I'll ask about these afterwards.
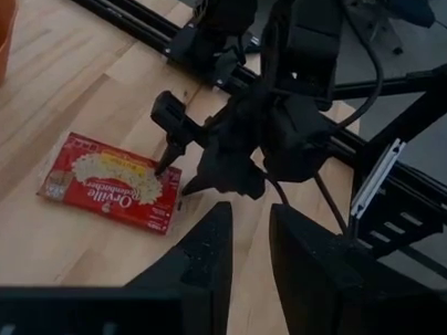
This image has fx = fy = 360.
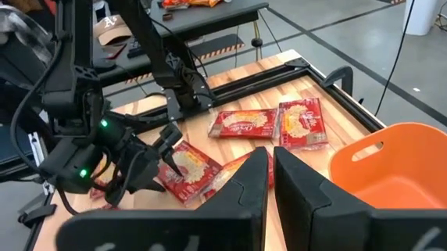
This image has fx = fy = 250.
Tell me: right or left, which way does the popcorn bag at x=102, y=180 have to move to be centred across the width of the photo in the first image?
right

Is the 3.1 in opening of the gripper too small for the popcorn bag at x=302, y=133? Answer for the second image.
yes

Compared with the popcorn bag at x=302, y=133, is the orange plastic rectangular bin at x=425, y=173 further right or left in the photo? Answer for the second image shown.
right

